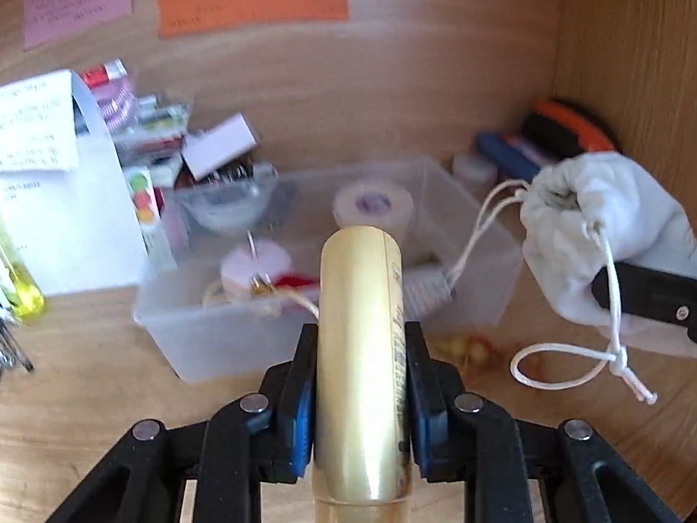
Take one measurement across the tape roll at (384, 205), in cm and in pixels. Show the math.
Real span ~ 6.7 cm
Opposite edges: (334, 197), (412, 217)
Span in the image = sqrt((412 - 334)**2 + (217 - 197)**2) = 81 px
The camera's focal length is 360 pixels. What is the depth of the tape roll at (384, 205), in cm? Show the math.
Distance from the camera = focal length * real span / span in the image = 360 * 6.7 / 81 = 29.8 cm
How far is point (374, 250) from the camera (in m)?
0.107
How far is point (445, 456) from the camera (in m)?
0.066
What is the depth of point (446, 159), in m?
0.494
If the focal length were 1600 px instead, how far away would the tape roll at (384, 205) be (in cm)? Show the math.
Distance from the camera = focal length * real span / span in the image = 1600 * 6.7 / 81 = 132.3 cm
